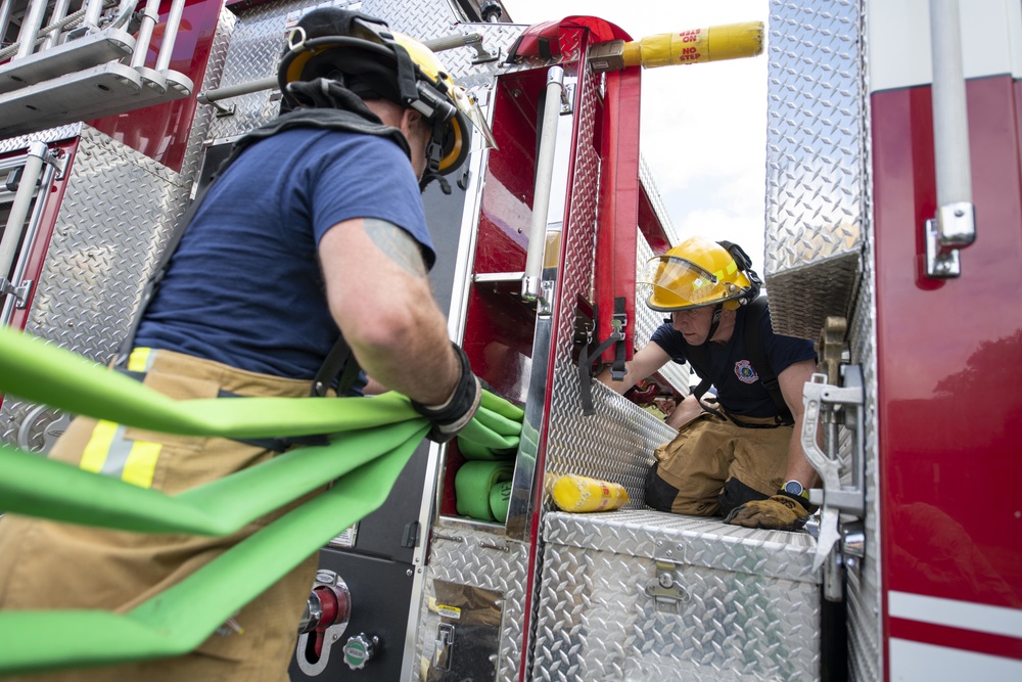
<question>Does the chrome latch @ 829,461 measure wider than 0.4 feet across?</question>
<answer>No.</answer>
<question>How much length does the chrome latch @ 829,461 have? Use a full sentence.</question>
<answer>The maximum extent of the chrome latch @ 829,461 is roughly 1.2 feet.</answer>
<question>From where the camera stands, is the yellow cylinder @ 696,45 or the chrome latch @ 829,461 closer? Use a full sentence.</question>
<answer>For the yellow cylinder @ 696,45 versus the chrome latch @ 829,461, closer to the camera is the chrome latch.</answer>
<question>What's the biggest dimension of the yellow fire helmet @ 383,77? Use a full sentence.</question>
<answer>The real-world length of the yellow fire helmet @ 383,77 comes to approximately 1.2 feet.</answer>
<question>For a two-finger grasp, how wide is the black glove @ 454,404? Use a full sentence.</question>
<answer>Side to side, the width of the black glove @ 454,404 is about 0.4 feet.</answer>
<question>The yellow cylinder @ 696,45 — how wide is it in reality? Use a full sentence.</question>
<answer>A gripper closing on the yellow cylinder @ 696,45 needs an opening of about 0.3 feet.</answer>
<question>Find the depth of the yellow fire helmet @ 383,77. Use a full sentence.</question>
<answer>Along the camera's viewing axis, the yellow fire helmet @ 383,77 is 4.2 feet out.</answer>
